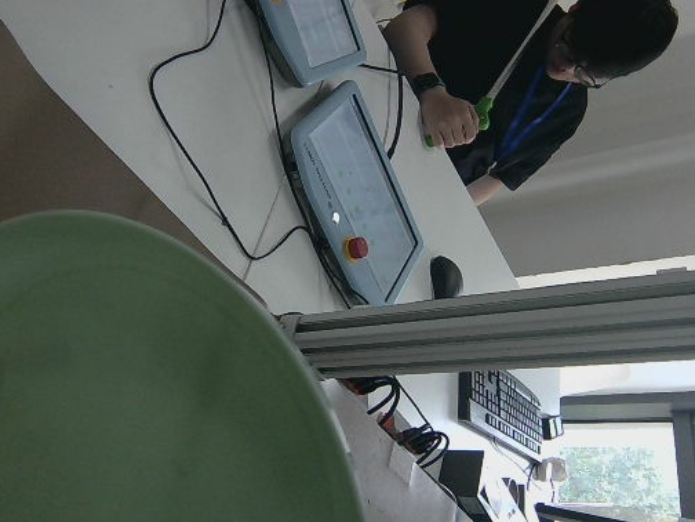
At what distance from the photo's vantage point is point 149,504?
0.639ft

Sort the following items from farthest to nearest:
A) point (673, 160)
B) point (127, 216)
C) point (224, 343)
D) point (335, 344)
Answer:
1. point (673, 160)
2. point (335, 344)
3. point (127, 216)
4. point (224, 343)

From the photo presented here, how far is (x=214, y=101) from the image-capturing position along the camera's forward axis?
709 mm

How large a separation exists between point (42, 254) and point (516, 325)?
33.2 centimetres

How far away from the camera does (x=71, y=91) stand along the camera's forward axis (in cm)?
54.3

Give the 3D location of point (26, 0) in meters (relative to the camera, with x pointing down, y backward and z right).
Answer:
(-0.216, -0.516, -0.267)

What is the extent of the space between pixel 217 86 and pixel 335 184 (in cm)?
21.3

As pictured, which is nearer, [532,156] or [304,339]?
[304,339]

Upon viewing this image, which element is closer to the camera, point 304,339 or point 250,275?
point 304,339

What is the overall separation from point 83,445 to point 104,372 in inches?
0.91

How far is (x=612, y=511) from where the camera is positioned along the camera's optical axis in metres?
1.084

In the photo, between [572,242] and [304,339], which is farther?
[572,242]

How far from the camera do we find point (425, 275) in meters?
1.134

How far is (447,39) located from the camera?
1426 mm

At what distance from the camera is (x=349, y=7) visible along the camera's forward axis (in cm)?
95.4

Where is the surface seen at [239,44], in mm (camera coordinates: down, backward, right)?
(-261, -763, -131)

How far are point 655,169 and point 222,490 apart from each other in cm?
256.3

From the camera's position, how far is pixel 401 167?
1120 mm

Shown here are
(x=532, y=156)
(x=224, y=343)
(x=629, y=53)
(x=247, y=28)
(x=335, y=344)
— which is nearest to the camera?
(x=224, y=343)

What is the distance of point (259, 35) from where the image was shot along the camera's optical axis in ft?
2.637

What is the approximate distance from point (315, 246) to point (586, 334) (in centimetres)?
45.8

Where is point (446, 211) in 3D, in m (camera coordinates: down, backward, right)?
(-0.097, -1.269, 0.194)

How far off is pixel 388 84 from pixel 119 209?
0.765 meters
